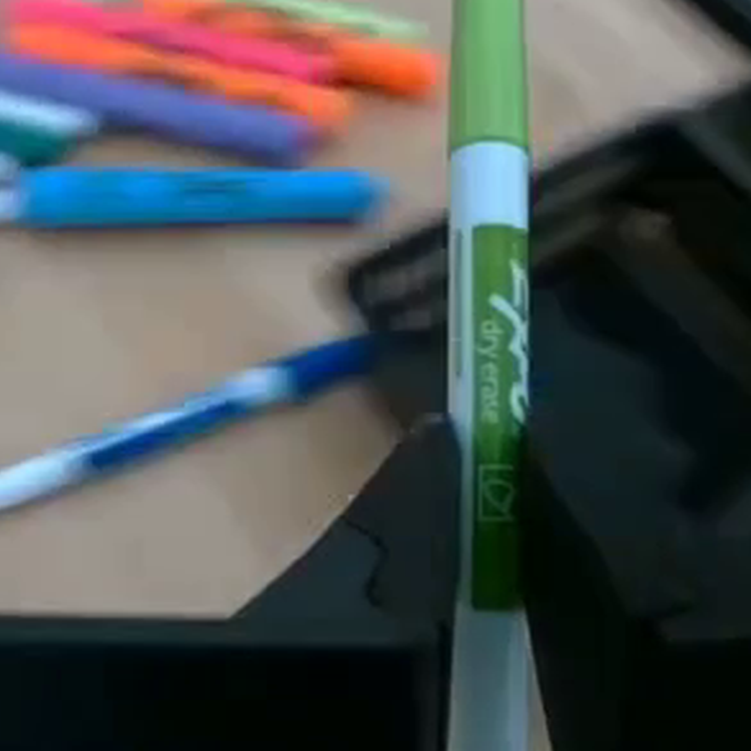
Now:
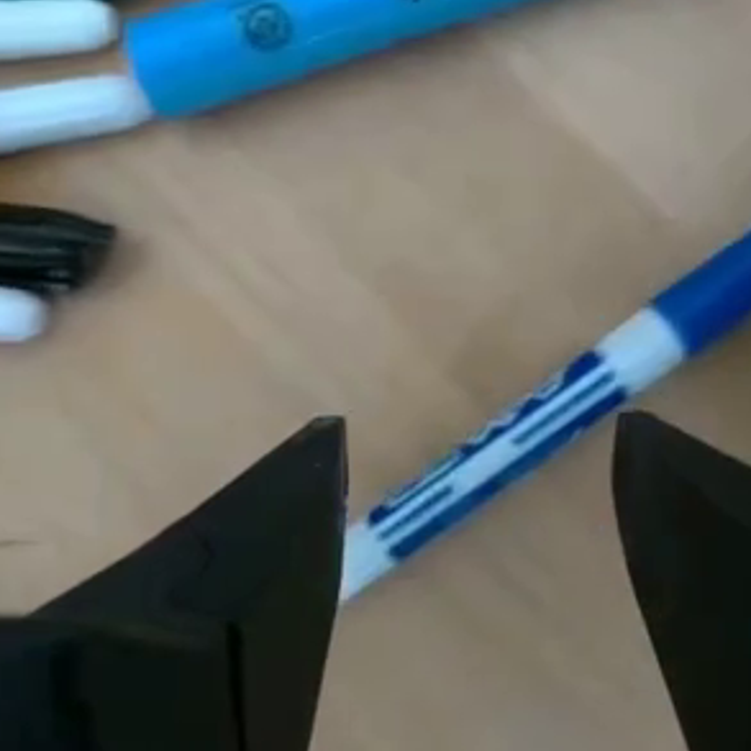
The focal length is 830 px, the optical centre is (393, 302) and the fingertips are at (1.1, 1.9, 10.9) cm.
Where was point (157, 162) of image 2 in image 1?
[7, 247]
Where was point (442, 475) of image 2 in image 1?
[129, 425]
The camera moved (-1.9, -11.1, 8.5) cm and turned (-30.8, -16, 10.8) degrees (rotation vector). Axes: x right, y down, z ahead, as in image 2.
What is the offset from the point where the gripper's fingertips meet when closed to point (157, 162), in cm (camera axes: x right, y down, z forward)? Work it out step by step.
Same point in image 1: (7, 247)
Lens distortion: small
Corrected for the turn = (7, 247) rotated by (30.8, 16, -10.8) degrees = (176, -173)
Shift in y = -173 - 162 = -335 px
Pixels from centre = -173 - 302 = -475 px
Depth = (focal length * move down - pixels from centre * move ahead) / shift = (830 * (-11.1) - (-475) * 8.5) / (-335) = (-9213 - (-4037.5)) / (-335) = -5175.5 / (-335) = 15.4 cm
Right of the camera = (x - centre x) * depth / focal length = (157 - 393) * 15.4 / 830 = -4.4 cm
Down from the camera = (y - centre y) * depth / focal length = (162 - 302) * 15.4 / 830 = -2.6 cm
From the fingertips = (right, down, depth) - fingertips = (-4.4, -2.6, 15.4) - (1.1, 1.9, 10.9) = (-5.5, -4.5, 4.5) cm
Between the fingers? no
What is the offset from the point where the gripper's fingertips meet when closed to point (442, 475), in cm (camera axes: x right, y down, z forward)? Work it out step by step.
Same point in image 1: (129, 425)
Lens distortion: small
Corrected for the turn = (129, 425) rotated by (30.8, 16, -10.8) degrees = (350, -7)
Shift in y = -7 - 475 = -482 px
Pixels from centre = -7 - 302 = -309 px
Depth = (focal length * move down - pixels from centre * move ahead) / shift = (830 * (-11.1) - (-309) * 8.5) / (-482) = (-9213 - (-2626.5)) / (-482) = -6586.5 / (-482) = 13.7 cm
Right of the camera = (x - centre x) * depth / focal length = (442 - 393) * 13.7 / 830 = 0.8 cm
Down from the camera = (y - centre y) * depth / focal length = (475 - 302) * 13.7 / 830 = 2.9 cm
From the fingertips = (right, down, depth) - fingertips = (0.8, 2.9, 13.7) - (1.1, 1.9, 10.9) = (-0.3, 1.0, 2.8) cm
Between the fingers? no
